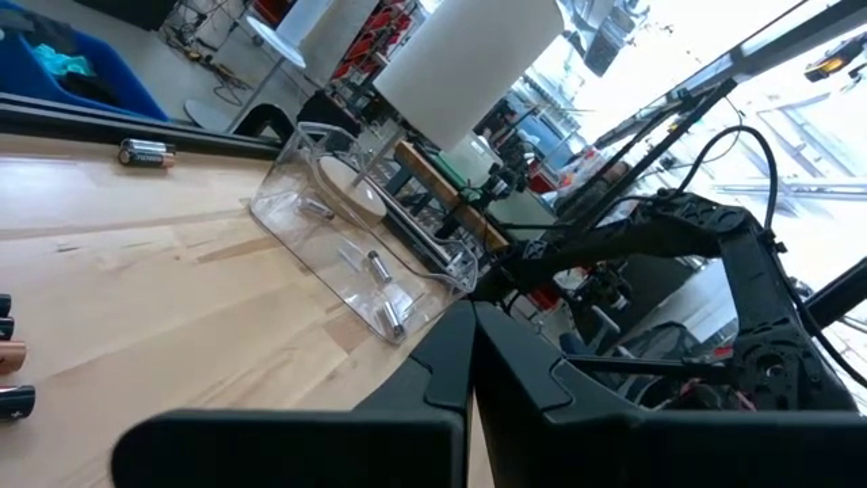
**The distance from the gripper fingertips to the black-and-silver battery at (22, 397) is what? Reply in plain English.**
Approximately 21.6 centimetres.

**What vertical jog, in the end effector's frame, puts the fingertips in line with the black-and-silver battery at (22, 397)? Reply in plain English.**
It's 7.3 centimetres down in the gripper's frame.

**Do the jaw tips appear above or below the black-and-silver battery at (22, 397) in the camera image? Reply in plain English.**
In the camera image, the jaw tips are above the black-and-silver battery at (22, 397).

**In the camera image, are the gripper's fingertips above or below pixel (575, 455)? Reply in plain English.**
In the camera image, the gripper's fingertips are above pixel (575, 455).

